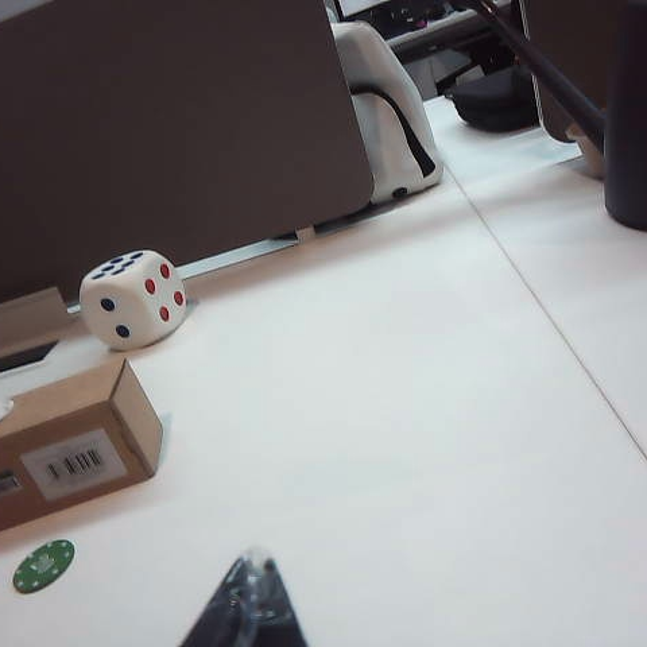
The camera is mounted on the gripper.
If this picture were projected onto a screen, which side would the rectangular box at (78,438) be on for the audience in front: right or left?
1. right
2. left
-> 2.
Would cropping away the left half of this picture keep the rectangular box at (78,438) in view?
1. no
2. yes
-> 1.
